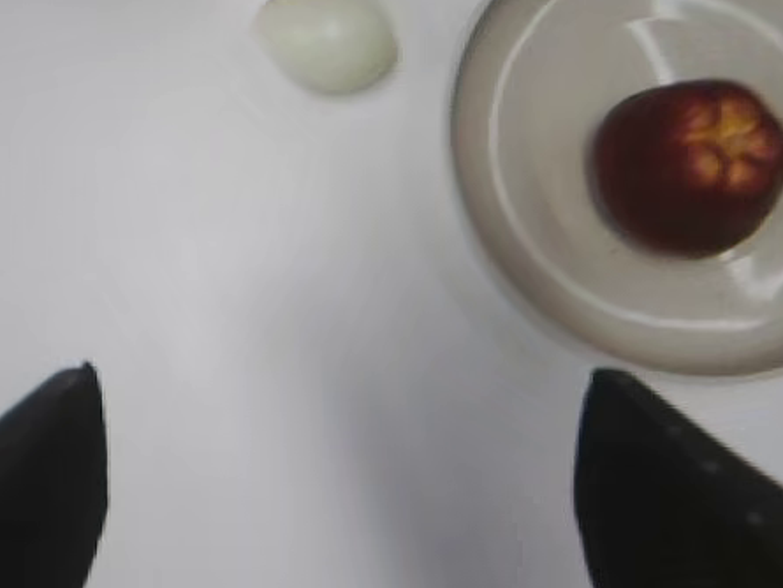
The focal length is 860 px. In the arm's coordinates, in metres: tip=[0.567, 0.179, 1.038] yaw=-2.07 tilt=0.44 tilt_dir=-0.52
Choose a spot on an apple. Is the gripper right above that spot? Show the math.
Apple: at (692, 155)
Spot straight below the gripper: (322, 312)
Offset right in the image: about 0.142 m
Offset up in the image: about 0.066 m
Image right, in the arm's axes = (cos(yaw), sin(yaw)) = (cos(-2.07), sin(-2.07)) = (-0.479, -0.878)
Image up, in the arm's axes = (-sin(yaw), cos(yaw)) = (0.878, -0.479)
Move = offset right * image right + offset up * image up = 0.142 * (-0.479, -0.878) + 0.066 * (0.878, -0.479) = (-0.010, -0.156) m
New position = tip + move = (0.567, 0.179) + (-0.010, -0.156) = (0.557, 0.023) m
Length of the move = sqrt((-0.010)^2 + (-0.156)^2) = 0.156 m
Lined up (within 0.02 m)? 0.156 >= 0.02, so no
